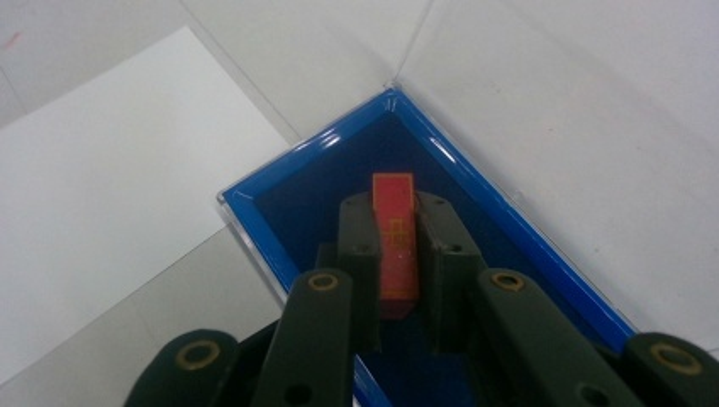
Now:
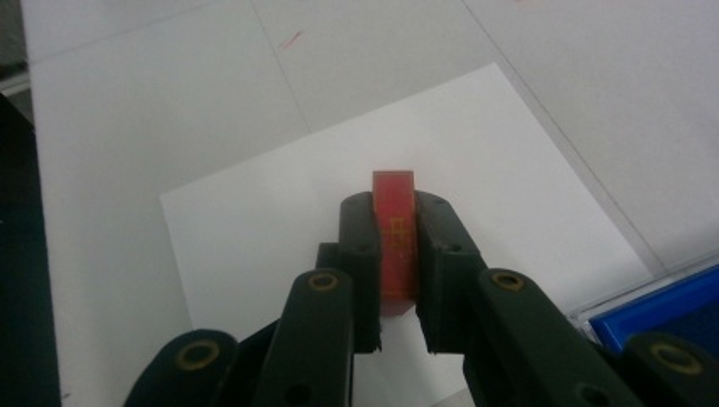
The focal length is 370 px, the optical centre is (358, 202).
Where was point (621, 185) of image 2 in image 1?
[285, 98]
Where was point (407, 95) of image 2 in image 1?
[115, 68]
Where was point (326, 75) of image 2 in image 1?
[42, 65]
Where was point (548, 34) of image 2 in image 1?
out of view
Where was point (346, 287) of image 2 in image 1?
on the gripper
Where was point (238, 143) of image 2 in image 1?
out of view
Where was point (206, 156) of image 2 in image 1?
out of view
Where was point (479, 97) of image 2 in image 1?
[174, 56]
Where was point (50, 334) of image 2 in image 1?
out of view
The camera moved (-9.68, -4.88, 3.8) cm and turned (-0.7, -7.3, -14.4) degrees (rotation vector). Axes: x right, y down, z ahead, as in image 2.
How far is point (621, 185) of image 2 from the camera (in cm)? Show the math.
In image 1: (285, 98)
Lens distortion: small
Corrected for the turn = (285, 98) rotated by (0.7, 7.3, 14.4) degrees = (361, 86)
Shift in x = 361 - 621 = -260 px
Pixels from centre = 361 - 358 = 3 px
Depth = (focal length * move right - pixels from centre * move ahead) / shift = (370 * (-9.68) - 3 * 3.8) / (-260) = (-3581.6 - 11.4) / (-260) = -3593 / (-260) = 13.8 cm
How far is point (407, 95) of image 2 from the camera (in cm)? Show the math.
In image 1: (115, 68)
Lens distortion: small
Corrected for the turn = (115, 68) rotated by (0.7, 7.3, 14.4) degrees = (214, 24)
Shift in x = 214 - 407 = -193 px
Pixels from centre = 214 - 358 = -144 px
Depth = (focal length * move right - pixels from centre * move ahead) / shift = (370 * (-9.68) - (-144) * 3.8) / (-193) = (-3581.6 - (-547.2)) / (-193) = -3034.4 / (-193) = 15.7 cm
